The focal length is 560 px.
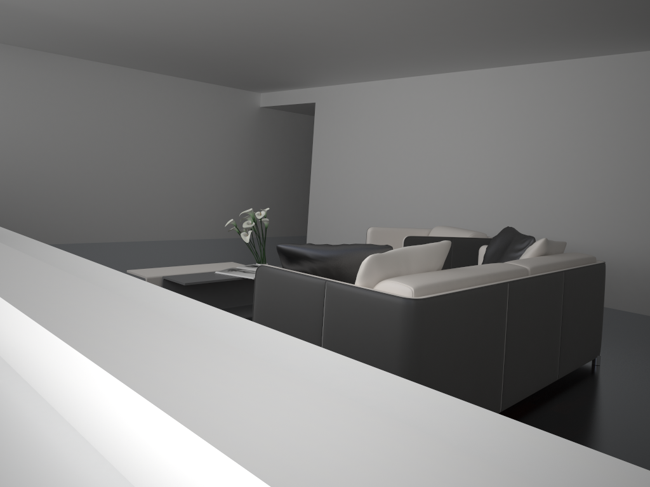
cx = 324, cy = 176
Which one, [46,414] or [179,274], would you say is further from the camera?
[179,274]

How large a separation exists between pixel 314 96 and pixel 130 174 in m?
2.98

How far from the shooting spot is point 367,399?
1.77 ft

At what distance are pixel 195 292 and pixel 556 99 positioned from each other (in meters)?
4.20

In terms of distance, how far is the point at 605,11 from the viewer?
428cm

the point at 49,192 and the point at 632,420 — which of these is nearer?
the point at 632,420

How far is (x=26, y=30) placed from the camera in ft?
19.9

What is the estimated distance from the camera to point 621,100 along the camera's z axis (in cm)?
548

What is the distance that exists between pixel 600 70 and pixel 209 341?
6.02 metres

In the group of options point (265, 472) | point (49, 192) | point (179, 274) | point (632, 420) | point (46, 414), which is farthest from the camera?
point (49, 192)

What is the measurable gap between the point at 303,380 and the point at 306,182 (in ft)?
33.0

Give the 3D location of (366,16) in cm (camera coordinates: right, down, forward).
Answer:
(36, -137, 479)

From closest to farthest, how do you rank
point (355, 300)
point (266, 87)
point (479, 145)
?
point (355, 300) → point (479, 145) → point (266, 87)

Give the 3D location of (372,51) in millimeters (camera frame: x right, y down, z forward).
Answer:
(518, -1357, 6039)

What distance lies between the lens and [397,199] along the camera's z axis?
24.3 feet

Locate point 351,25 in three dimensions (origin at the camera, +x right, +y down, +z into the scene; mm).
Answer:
(245, -1379, 5084)

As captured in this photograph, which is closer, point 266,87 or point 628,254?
point 628,254

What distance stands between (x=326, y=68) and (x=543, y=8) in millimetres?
3311

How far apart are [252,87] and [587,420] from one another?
24.1ft

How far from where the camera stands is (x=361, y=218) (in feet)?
25.8

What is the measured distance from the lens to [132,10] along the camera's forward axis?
5.06 m

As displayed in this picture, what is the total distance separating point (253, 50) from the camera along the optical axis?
20.9 feet

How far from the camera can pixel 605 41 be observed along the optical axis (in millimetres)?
5103
